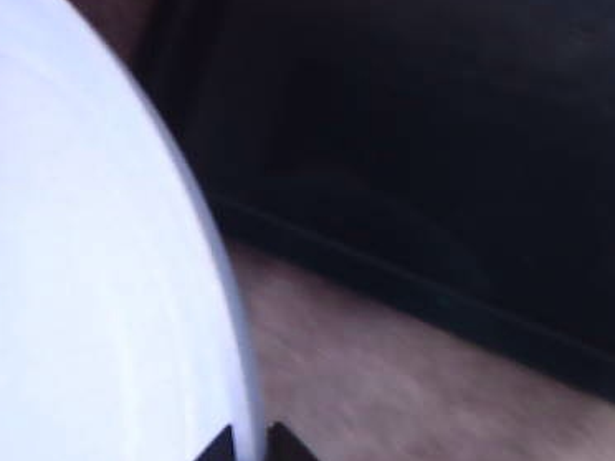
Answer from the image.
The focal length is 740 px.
Does the camera see the spot at pixel (181, 123) from a shorter distance than the spot at pixel (124, 202)?
a. Yes
b. No
=> b.
How far off is the spot at pixel (270, 243) from the spot at pixel (129, 111)?
a. 47 mm
b. 30 mm
c. 120 mm
d. 76 mm
=> c.
What's the depth to the spot at pixel (417, 207)?
a. 211 mm
b. 146 mm
=> a.
What distance separates the spot at pixel (319, 123) from the camera?
a. 857 mm
b. 443 mm
c. 1660 mm
d. 229 mm
=> d.
Of the spot at pixel (129, 111) and the spot at pixel (270, 243), which has the smaller depth?
a. the spot at pixel (129, 111)
b. the spot at pixel (270, 243)
=> a.
How far from the camera would you say the spot at pixel (475, 35) is?
a. 99 mm
b. 212 mm
c. 47 mm
d. 22 mm
=> b.
I need the actual distance from the spot at pixel (181, 123) to the spot at pixel (319, 123), not the on-screen one.
a. 105 mm
b. 52 mm
=> b.
Report the point-to-point distance between the spot at pixel (417, 207) and the spot at pixel (475, 35).
a. 126 mm
b. 79 mm
c. 49 mm
=> c.
